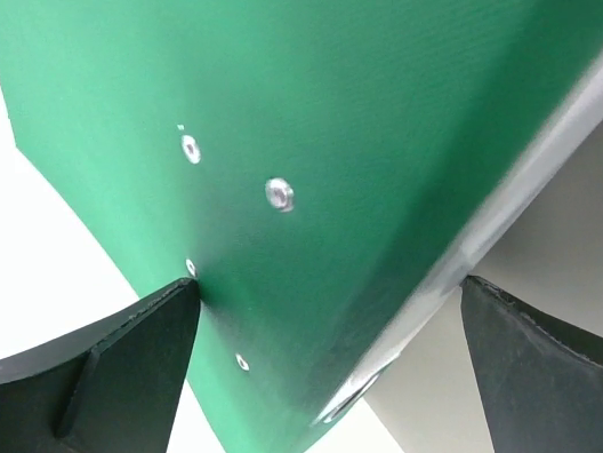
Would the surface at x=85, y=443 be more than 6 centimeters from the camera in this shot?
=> yes
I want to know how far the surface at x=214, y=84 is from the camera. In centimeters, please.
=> I'd say 9.9 centimeters.
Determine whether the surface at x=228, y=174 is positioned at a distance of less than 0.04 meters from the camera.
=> no
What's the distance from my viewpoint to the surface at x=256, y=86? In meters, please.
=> 0.089 meters or so.
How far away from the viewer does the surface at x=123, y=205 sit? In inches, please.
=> That's 7.0 inches.
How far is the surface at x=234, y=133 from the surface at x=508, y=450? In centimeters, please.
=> My estimate is 10.0 centimeters.
